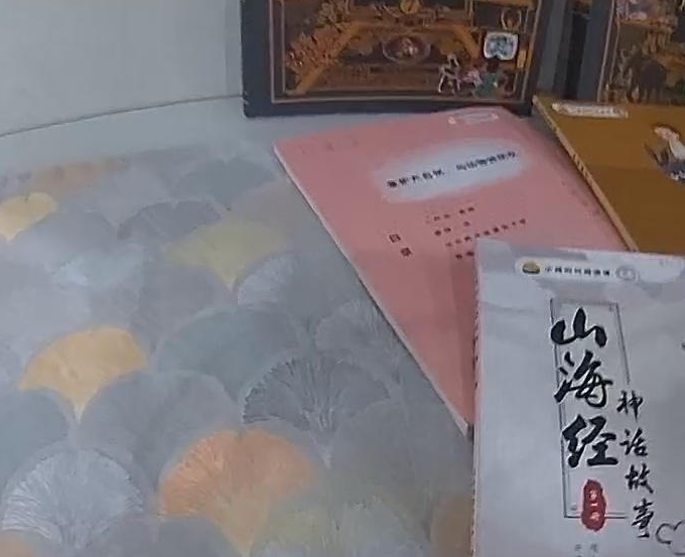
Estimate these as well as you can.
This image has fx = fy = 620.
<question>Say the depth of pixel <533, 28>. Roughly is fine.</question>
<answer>Approximately 0.38 m.</answer>
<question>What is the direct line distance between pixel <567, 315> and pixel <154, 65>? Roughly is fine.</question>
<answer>Somewhere around 0.32 m.</answer>
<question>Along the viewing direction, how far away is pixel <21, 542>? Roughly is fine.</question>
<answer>I'd estimate 0.19 m.</answer>
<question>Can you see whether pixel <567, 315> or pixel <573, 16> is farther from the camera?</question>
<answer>Pixel <573, 16> is further away.</answer>
